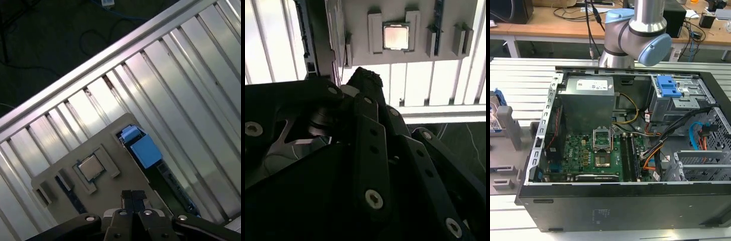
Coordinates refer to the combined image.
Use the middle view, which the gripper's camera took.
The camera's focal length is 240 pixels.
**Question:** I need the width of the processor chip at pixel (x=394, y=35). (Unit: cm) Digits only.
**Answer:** 3.3

